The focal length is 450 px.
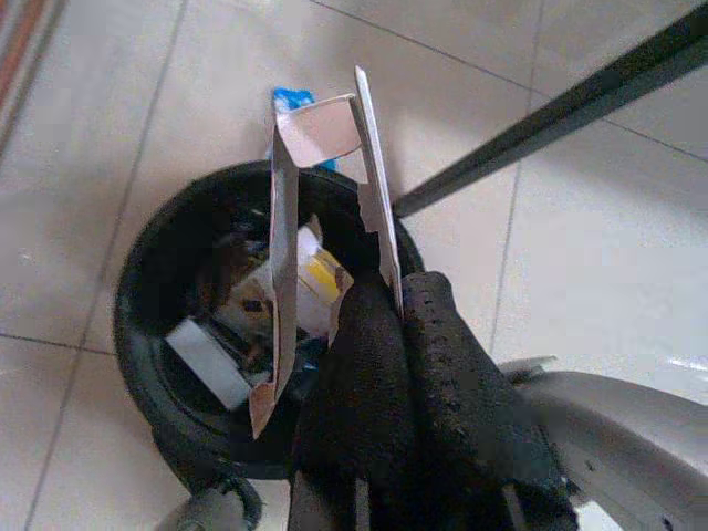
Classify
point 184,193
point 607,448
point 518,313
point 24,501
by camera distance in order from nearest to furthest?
point 607,448 → point 184,193 → point 24,501 → point 518,313

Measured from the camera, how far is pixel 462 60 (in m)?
0.718

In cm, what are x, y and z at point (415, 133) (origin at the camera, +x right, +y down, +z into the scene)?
(9.5, -20.2, 68.1)

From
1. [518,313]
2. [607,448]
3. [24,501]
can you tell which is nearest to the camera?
[607,448]

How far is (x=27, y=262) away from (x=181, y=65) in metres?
0.313

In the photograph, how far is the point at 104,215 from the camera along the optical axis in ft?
1.825

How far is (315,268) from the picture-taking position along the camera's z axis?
0.455 m

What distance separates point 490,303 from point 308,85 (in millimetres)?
428

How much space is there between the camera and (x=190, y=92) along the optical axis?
1.946 ft

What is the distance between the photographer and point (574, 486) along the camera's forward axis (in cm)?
28.2

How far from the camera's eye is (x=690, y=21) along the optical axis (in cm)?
22.9

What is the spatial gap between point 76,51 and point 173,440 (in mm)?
495

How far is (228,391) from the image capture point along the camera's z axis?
1.509ft

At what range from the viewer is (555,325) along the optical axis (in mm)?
738

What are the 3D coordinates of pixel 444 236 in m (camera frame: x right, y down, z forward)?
(0.139, -0.046, 0.684)

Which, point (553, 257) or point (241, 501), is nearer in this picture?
point (241, 501)

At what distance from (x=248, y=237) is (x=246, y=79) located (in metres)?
0.250

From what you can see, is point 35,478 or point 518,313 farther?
point 518,313

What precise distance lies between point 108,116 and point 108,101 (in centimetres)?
2.0

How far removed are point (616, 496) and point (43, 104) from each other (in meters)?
0.680

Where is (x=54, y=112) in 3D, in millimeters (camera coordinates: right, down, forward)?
(-362, -188, 543)

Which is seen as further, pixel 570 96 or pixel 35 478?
pixel 35 478

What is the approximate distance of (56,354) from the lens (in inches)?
20.99
